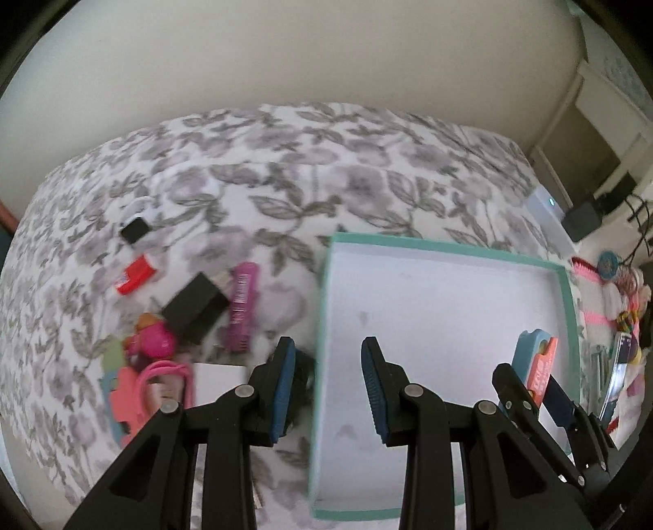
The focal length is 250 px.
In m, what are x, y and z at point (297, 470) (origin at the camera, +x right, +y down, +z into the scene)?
(-0.023, 0.156, 0.162)

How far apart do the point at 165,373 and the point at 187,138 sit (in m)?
0.349

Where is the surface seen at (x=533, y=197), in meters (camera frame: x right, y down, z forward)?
(0.303, -0.121, 0.257)

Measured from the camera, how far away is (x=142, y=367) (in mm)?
166

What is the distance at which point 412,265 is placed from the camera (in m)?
0.228

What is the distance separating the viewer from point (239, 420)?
6.2cm

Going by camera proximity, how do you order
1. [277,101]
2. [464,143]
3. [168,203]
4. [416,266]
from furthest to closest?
[277,101]
[464,143]
[168,203]
[416,266]

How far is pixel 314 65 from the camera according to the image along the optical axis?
0.991 feet

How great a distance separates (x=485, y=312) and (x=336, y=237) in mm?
165

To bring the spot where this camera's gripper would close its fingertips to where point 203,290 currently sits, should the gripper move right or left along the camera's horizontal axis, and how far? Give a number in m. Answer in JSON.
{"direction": "left", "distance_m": 0.095}

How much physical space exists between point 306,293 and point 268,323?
42mm

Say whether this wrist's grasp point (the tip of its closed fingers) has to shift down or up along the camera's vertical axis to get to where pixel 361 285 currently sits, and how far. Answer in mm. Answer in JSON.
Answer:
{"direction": "up", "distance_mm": 30}

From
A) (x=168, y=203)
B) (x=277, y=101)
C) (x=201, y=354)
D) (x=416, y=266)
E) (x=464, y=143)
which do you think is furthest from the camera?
(x=277, y=101)

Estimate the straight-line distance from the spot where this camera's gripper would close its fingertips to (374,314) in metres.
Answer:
0.091

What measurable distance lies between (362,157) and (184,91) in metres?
0.373

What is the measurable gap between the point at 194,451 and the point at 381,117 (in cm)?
43.2

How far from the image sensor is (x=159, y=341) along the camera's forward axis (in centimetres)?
16.7

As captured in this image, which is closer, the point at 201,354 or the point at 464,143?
the point at 201,354

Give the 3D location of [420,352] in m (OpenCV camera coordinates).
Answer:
(0.081, 0.062, 0.199)

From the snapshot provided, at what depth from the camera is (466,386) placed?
185 mm

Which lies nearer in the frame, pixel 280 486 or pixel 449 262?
pixel 280 486

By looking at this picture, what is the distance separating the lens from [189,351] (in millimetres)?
196

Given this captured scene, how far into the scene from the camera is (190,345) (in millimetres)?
199

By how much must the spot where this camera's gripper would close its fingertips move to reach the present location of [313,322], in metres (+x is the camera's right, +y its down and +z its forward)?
(-0.010, 0.001, 0.080)

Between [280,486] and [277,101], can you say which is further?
[277,101]

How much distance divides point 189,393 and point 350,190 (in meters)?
0.253

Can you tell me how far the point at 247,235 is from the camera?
241 millimetres
